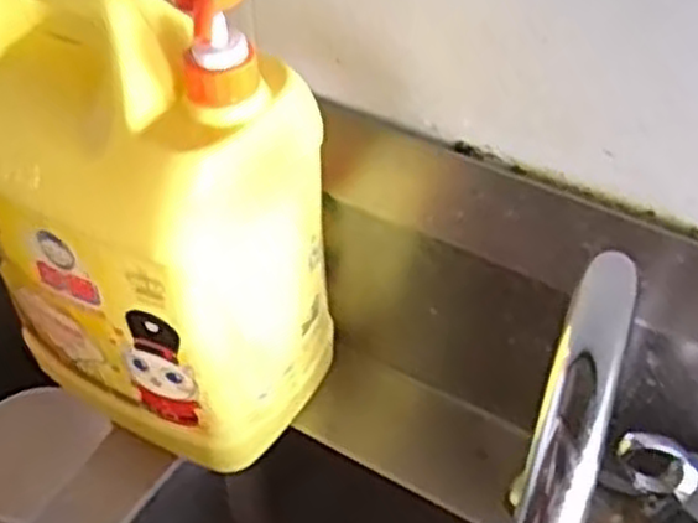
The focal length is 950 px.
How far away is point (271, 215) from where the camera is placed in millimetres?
480

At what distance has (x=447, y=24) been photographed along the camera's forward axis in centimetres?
49.8

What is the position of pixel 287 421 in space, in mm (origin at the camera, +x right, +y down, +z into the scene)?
(-38, 100, 591)

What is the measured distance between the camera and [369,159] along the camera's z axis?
559mm

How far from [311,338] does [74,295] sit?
144 mm

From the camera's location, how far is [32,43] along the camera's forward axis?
0.477 meters

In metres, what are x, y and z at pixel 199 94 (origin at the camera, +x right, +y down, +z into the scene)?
(-0.066, -0.073, 0.417)

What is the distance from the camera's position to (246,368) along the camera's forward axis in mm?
522

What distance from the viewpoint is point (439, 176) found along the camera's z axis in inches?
21.39

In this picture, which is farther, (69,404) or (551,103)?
(69,404)

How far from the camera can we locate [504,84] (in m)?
0.505

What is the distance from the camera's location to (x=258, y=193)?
458mm

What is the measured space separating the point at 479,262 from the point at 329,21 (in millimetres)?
157

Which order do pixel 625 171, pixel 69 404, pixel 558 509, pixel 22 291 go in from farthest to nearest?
pixel 69 404 → pixel 22 291 → pixel 625 171 → pixel 558 509

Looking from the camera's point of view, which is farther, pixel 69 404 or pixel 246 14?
pixel 69 404

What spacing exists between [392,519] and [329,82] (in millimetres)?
409

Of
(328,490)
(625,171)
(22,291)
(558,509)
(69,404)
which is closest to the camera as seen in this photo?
(558,509)

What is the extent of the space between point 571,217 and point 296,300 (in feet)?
0.518

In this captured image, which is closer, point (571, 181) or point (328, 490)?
point (571, 181)

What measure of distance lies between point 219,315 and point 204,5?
0.550 ft

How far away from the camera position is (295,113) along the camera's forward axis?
1.501 feet

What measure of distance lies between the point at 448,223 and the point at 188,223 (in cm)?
17.0

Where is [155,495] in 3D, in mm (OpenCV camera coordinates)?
(-121, 146, 590)
